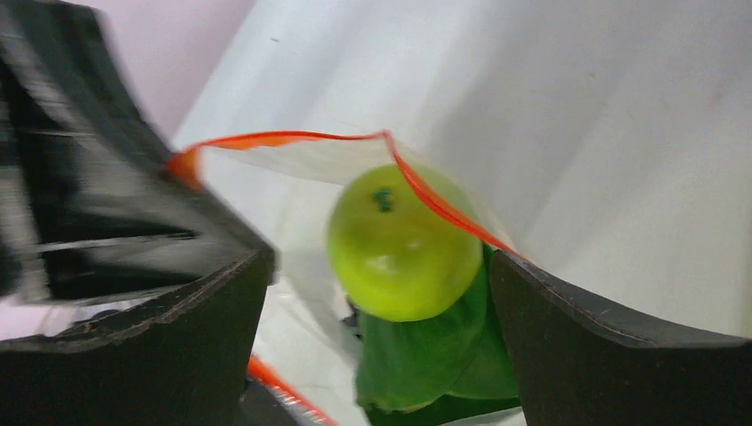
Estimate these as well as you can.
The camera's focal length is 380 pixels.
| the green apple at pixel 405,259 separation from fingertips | 0.028 m |
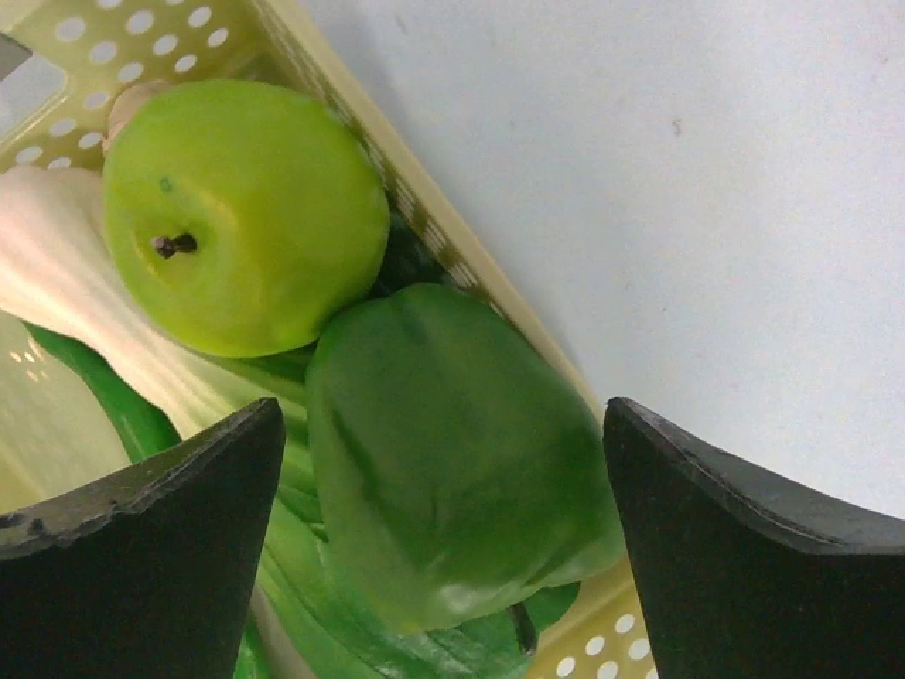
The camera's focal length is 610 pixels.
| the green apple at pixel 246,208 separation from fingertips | 0.068 m |
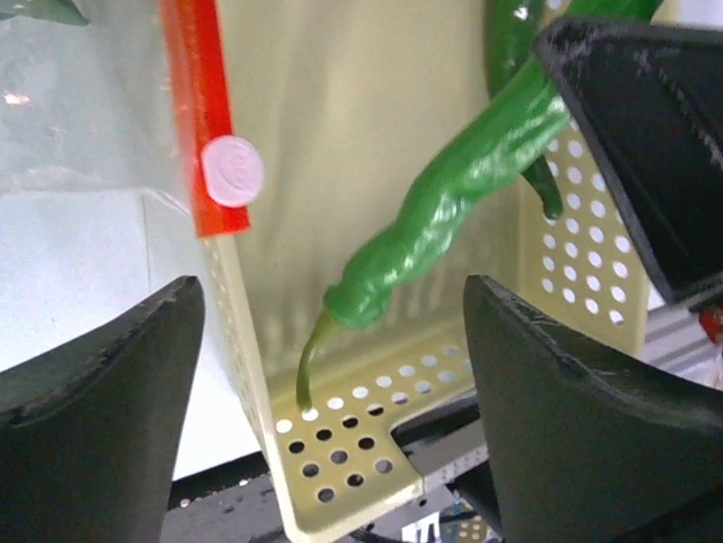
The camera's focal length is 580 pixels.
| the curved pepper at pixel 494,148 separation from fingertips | 0.070 m |
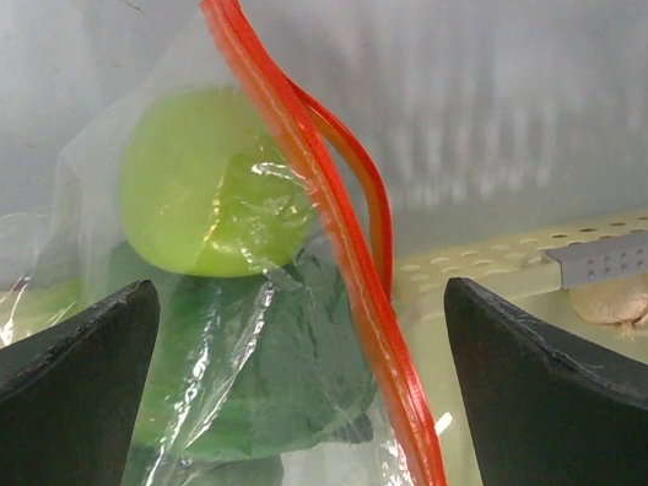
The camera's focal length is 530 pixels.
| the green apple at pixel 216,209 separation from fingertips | 0.049 m |
